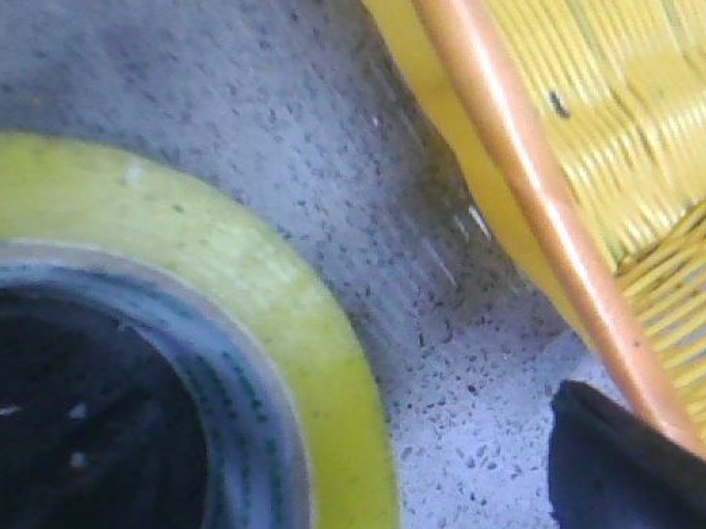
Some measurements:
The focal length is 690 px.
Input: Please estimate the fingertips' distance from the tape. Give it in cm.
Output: 6.7 centimetres from the fingertips.
